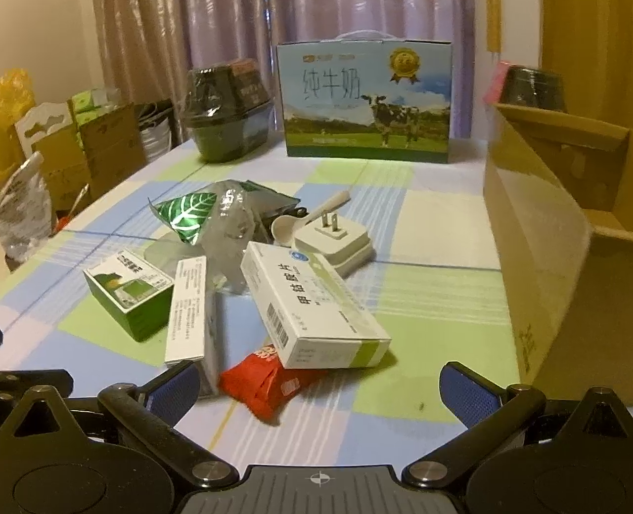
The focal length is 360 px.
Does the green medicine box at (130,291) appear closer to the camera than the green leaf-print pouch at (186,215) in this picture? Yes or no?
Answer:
yes
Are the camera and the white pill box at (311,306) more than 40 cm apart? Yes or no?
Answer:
no
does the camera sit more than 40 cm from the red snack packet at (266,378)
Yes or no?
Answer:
no
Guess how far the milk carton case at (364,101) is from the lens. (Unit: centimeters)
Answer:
53.4
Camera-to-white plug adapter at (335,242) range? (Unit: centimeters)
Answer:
33.6
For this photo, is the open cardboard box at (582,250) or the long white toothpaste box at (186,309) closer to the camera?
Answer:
open cardboard box
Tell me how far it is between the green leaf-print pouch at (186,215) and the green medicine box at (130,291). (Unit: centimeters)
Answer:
9.6
